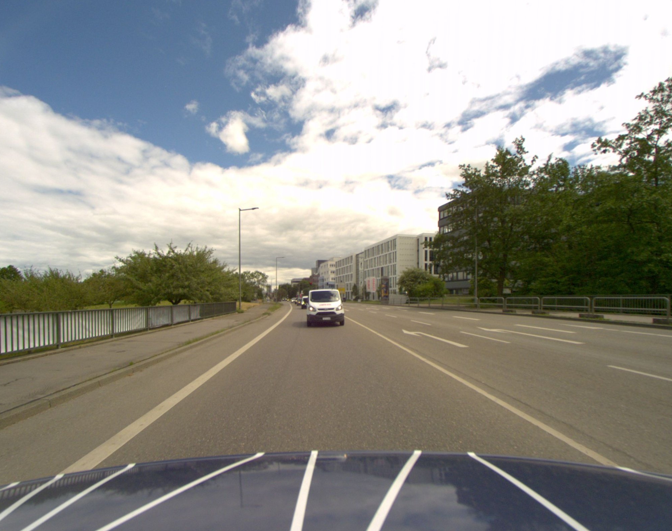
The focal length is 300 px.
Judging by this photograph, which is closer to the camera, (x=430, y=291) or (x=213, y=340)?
(x=213, y=340)

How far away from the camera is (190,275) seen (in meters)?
23.6

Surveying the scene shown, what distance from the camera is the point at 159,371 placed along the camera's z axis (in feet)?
21.6

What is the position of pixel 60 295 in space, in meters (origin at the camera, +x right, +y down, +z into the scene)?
(-28.38, 3.08, 29.22)

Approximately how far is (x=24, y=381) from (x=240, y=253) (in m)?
24.6

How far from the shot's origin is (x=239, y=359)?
7.86 metres

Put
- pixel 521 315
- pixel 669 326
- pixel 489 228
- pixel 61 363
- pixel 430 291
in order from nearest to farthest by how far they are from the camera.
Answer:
pixel 61 363, pixel 669 326, pixel 521 315, pixel 489 228, pixel 430 291

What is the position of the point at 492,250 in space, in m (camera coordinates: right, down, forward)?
(15.56, -1.34, 32.24)

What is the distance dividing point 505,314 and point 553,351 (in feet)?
42.6

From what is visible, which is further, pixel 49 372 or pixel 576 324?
pixel 576 324

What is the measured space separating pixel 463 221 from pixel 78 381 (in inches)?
1339

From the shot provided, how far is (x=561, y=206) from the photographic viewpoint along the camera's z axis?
28717 mm

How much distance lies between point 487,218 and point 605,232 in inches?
344

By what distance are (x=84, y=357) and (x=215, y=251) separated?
27162mm

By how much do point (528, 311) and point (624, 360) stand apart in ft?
55.1

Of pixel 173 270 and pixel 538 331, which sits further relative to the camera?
pixel 173 270

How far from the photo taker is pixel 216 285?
25.4 metres

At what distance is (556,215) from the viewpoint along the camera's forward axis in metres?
26.5

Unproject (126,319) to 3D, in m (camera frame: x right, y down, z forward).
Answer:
(-7.70, 1.96, 10.48)

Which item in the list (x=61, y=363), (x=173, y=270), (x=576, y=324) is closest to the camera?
(x=61, y=363)

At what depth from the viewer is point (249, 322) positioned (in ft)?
59.5

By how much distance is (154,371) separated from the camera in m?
6.60

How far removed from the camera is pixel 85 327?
335 inches
